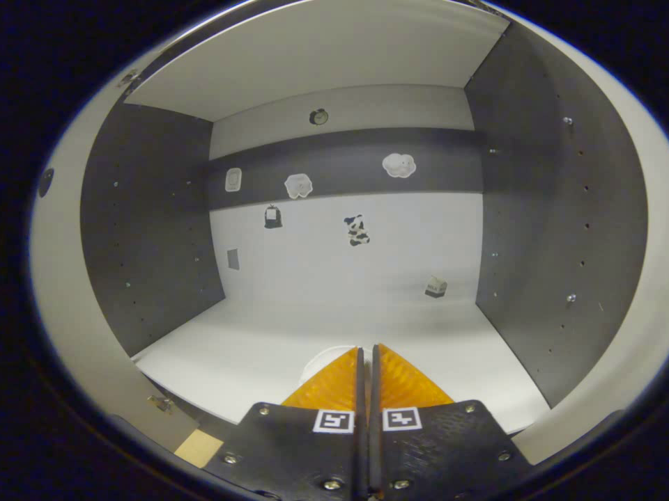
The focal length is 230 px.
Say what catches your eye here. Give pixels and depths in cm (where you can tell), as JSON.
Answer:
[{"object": "shelf", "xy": [247, 355], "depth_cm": 24.6}, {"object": "shoe", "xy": [322, 362]}]

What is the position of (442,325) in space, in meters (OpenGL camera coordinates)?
(0.156, -0.126, -0.282)

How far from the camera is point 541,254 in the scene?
0.470ft

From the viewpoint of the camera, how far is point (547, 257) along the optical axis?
134mm

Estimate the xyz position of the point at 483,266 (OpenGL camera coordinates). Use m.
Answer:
(0.234, -0.028, -0.296)

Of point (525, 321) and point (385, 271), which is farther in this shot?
point (385, 271)

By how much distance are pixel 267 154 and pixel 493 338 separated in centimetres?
47.3

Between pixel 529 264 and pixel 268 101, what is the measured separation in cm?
48.4

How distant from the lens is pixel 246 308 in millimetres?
395

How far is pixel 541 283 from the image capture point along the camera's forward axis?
0.142 m

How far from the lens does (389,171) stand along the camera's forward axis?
12.15 inches

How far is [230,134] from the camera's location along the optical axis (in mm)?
349

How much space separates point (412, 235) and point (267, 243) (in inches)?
9.66

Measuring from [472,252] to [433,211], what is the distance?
3.97 inches

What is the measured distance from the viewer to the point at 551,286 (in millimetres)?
125

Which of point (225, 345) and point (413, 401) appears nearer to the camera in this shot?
point (413, 401)

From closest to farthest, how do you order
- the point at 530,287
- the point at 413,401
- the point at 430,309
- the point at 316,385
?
the point at 413,401, the point at 316,385, the point at 530,287, the point at 430,309

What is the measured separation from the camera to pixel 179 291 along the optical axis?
31.9cm
